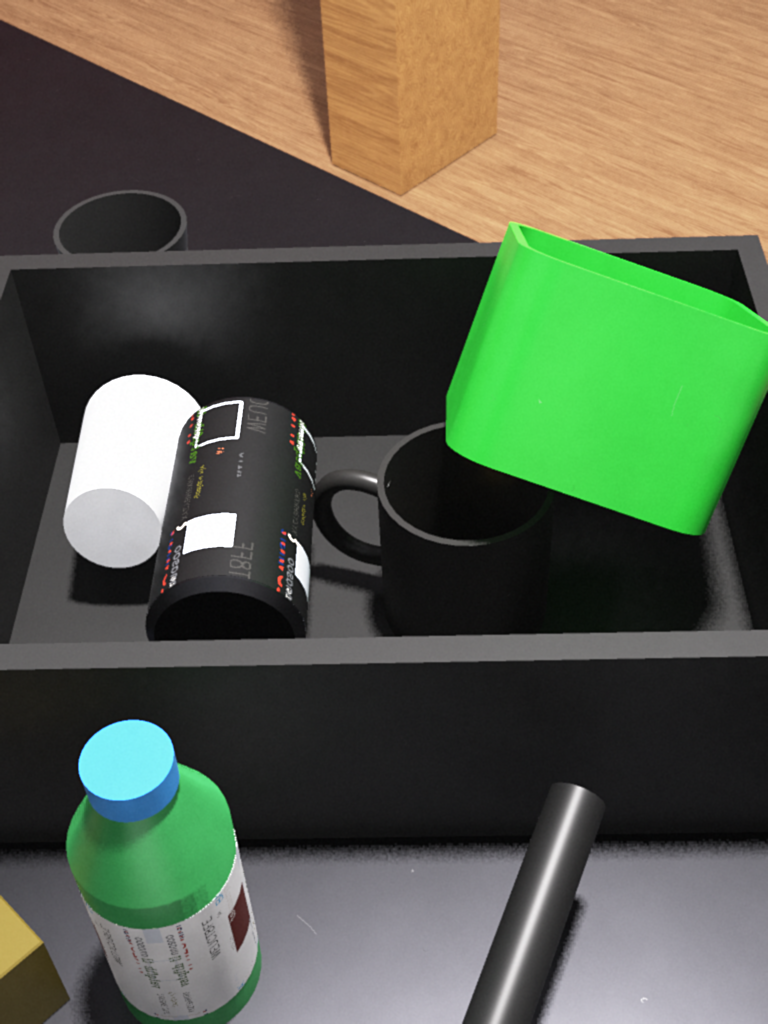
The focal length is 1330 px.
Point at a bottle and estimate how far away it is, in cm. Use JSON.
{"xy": [163, 880], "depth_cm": 43.5}
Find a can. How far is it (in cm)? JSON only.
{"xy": [236, 527], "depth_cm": 54.8}
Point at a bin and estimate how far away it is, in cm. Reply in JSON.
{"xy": [607, 381], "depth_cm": 52.1}
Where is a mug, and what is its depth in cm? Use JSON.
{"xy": [443, 568], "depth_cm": 57.6}
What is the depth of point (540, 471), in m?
0.533
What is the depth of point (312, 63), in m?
2.629
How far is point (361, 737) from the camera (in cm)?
51.3
